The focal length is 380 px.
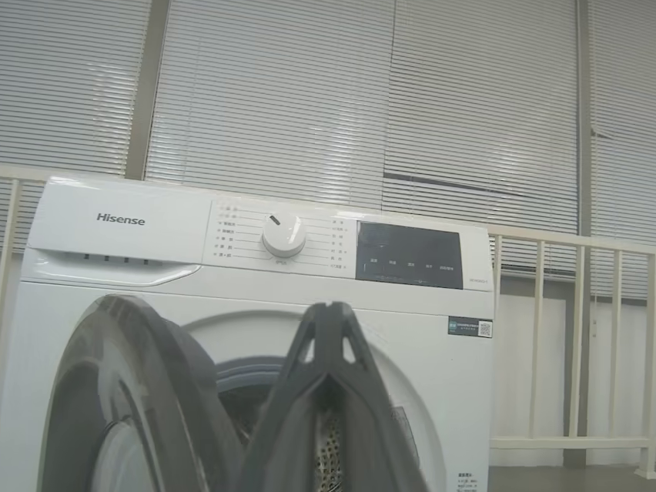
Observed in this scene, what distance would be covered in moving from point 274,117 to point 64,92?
0.63 meters

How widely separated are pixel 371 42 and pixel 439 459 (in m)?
1.27

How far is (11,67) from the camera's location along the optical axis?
3.682 feet

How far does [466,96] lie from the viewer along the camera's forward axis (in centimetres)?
133.4

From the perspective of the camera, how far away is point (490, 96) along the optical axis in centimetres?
134.7

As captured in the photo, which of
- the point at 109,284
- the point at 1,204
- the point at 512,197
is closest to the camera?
the point at 109,284

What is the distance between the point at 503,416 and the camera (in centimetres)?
132.2

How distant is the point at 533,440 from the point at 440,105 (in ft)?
4.08

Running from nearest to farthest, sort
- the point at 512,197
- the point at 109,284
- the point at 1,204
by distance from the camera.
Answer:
the point at 109,284 < the point at 1,204 < the point at 512,197

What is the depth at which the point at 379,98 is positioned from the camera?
1.28 metres

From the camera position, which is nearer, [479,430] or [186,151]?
[479,430]

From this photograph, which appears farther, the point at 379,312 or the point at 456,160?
the point at 456,160

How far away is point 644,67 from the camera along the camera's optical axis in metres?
1.44

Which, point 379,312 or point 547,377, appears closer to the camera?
point 379,312

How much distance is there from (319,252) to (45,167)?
3.498ft

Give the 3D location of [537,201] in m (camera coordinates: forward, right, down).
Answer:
(1.331, 0.745, -0.158)

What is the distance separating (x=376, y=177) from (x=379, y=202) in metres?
0.09

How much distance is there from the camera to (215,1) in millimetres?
1223

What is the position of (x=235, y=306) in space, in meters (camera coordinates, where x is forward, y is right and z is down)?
(0.444, -0.107, 0.070)

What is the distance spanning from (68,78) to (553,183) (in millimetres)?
1635

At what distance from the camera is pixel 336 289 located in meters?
0.47

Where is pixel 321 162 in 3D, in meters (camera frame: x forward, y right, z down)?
(1.235, -0.022, -0.268)

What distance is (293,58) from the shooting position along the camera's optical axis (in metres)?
1.25
